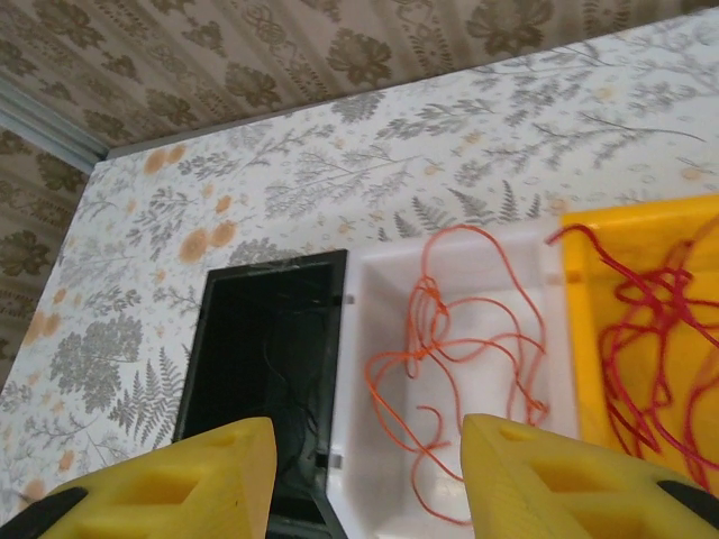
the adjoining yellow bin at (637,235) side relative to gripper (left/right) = Right.
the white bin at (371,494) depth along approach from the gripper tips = 9 centimetres.
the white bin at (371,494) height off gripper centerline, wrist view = 14 centimetres down.
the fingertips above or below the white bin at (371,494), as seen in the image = Above.
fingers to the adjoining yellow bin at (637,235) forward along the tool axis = 13 centimetres.
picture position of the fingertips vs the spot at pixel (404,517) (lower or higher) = Higher.
